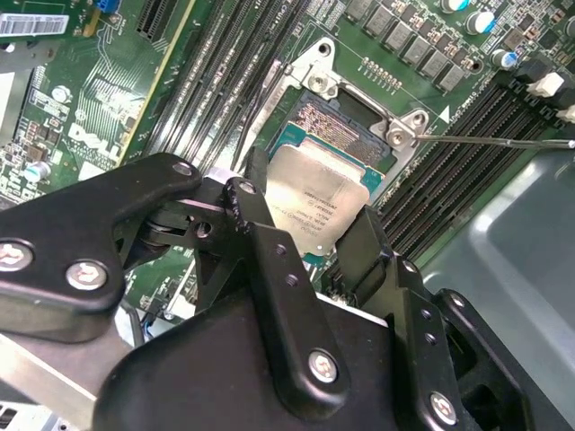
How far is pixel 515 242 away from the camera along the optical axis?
0.567 feet

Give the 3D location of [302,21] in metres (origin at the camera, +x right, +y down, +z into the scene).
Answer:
(0.007, -0.084, 0.154)

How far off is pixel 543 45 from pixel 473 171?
0.06 m

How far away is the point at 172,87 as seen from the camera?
0.16m

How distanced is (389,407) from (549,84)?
0.496 ft

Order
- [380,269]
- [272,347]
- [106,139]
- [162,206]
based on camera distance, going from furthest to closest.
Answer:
[106,139]
[380,269]
[162,206]
[272,347]

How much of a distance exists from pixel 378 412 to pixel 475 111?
0.494 feet

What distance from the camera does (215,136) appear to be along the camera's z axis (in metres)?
0.18

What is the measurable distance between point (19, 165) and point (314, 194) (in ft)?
0.52

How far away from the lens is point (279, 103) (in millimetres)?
170

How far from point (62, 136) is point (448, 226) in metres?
0.21

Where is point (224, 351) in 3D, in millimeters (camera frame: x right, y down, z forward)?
(-11, 24, 62)

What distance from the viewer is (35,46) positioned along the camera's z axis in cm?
12.7

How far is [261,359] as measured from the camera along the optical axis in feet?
0.21

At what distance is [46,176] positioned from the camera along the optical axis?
0.616ft

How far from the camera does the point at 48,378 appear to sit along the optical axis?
0.05m

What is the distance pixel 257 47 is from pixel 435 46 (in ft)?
0.26

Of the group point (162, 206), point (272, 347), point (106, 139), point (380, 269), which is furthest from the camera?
point (106, 139)

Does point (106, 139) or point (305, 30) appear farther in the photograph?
point (106, 139)

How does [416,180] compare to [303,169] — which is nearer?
[303,169]

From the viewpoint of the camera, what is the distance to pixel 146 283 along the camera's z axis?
223 millimetres

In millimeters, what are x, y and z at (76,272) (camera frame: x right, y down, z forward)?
(-35, 10, 59)

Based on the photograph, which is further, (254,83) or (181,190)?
(254,83)
